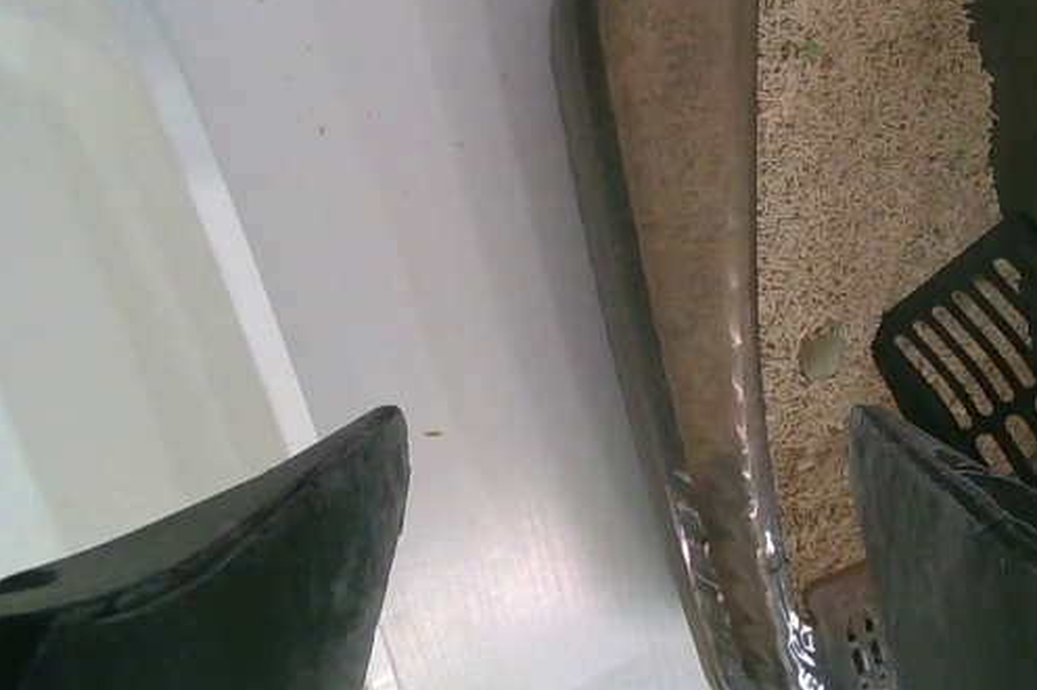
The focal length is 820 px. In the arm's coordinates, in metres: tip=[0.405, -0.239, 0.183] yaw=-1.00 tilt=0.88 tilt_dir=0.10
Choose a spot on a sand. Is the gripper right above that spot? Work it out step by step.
Sand: at (862, 134)
Going straight down, the gripper lands at: (405, 328)
Gap right in the picture ≈ 0.207 m
Gap up in the picture ≈ 0.078 m
Picture right, in the arm's axes = (cos(yaw), sin(yaw)) = (cos(-1.00), sin(-1.00)) = (0.540, -0.841)
Picture up, in the arm's axes = (-sin(yaw), cos(yaw)) = (0.841, 0.540)
Move = gap right × picture right + gap up × picture up = 0.207 × (0.540, -0.841) + 0.078 × (0.841, 0.540) = (0.177, -0.132) m
Target = tip + move = (0.405, -0.239) + (0.177, -0.132) = (0.582, -0.371) m
Length of the move = √(0.177² + (-0.132)²) = 0.221 m
Lined up (within 0.02 m)? 0.221 ≥ 0.02, so no
